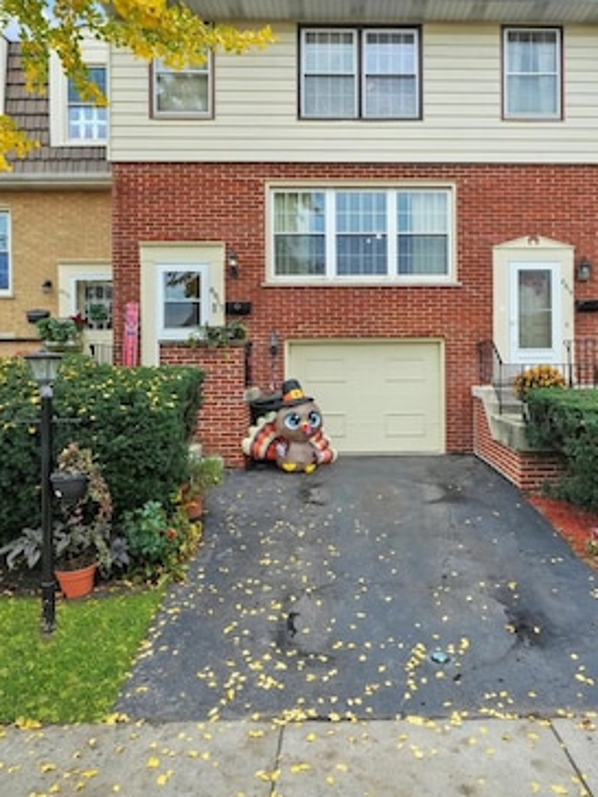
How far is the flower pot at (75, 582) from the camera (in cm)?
472.3
